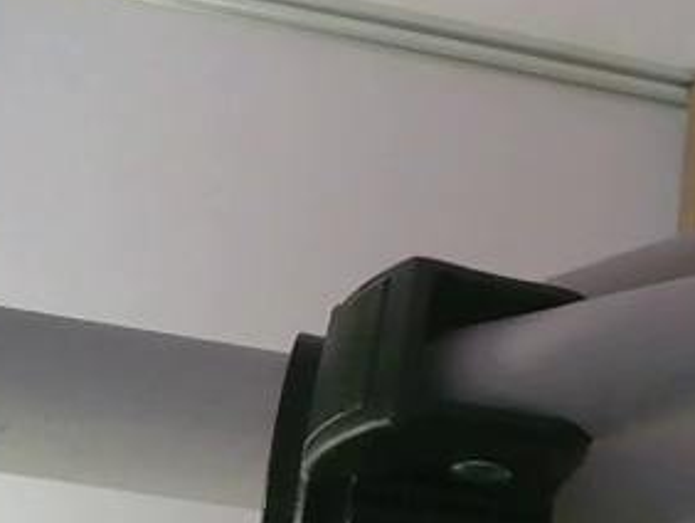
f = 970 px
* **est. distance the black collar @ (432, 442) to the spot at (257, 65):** 80 cm.
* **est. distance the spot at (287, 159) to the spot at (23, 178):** 21 cm.
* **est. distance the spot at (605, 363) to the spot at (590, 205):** 78 cm.
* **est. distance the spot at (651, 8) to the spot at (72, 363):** 73 cm.
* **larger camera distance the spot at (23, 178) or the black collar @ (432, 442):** The spot at (23, 178).
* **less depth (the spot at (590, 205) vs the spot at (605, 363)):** The spot at (605, 363).
